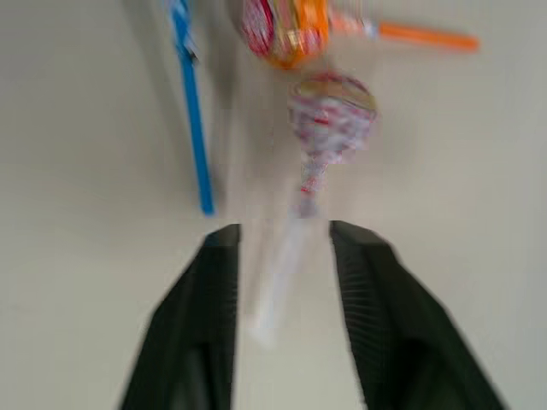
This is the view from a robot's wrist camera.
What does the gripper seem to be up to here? Picking up a lollipop
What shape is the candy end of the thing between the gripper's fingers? Round, like a ball
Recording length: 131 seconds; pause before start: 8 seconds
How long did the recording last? 131 seconds
How far away from the viewer does the pale pink-and-white lollipop at pixel <329, 115> sit? A rough figure will do. 0.11 metres
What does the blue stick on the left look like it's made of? It looks like it's made of plastic.
